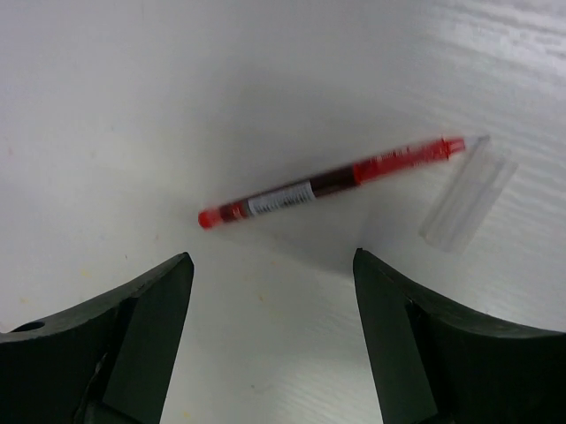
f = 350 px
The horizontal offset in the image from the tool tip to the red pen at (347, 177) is 1.2 inches to the right.
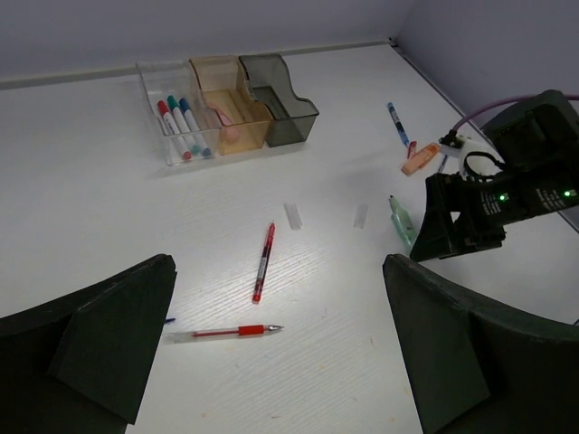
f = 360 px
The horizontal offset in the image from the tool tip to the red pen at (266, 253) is 1.1 inches to the left.
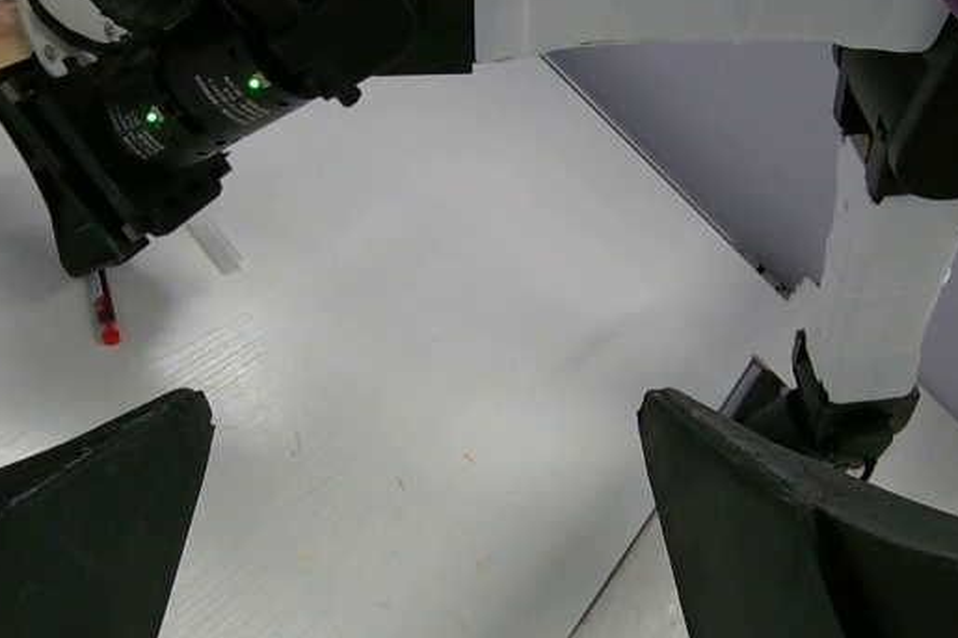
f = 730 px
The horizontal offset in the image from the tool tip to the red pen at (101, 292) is 7.6 inches to the left.
